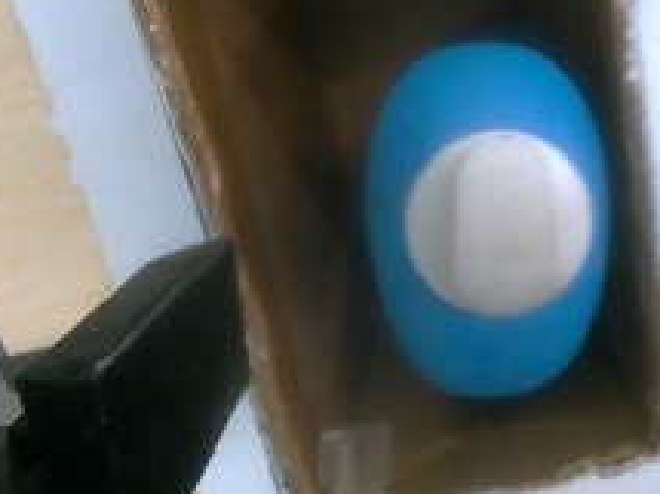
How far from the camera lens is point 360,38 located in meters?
0.297

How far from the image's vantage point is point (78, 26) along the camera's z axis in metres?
0.329

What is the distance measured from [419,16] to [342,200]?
8.8cm

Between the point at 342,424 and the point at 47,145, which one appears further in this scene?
the point at 47,145

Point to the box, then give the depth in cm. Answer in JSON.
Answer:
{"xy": [244, 194], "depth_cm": 17.2}

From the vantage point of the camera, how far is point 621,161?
143mm

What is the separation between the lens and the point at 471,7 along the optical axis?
11.21 inches

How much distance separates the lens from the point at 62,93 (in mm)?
338

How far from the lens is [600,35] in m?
0.143

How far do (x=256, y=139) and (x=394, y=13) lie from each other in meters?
0.132

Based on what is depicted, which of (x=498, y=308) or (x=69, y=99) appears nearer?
(x=498, y=308)

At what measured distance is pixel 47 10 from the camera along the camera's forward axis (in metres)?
0.330

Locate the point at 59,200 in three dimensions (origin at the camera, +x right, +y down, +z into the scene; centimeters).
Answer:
(-13.4, -2.3, 36.2)

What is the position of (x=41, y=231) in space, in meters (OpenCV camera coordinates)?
(-0.146, -0.008, 0.368)

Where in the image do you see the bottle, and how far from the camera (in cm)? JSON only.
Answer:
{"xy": [489, 259], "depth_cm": 11.8}

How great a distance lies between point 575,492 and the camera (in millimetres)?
323

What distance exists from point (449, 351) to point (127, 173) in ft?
0.777

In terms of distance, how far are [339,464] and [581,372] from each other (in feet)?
0.237
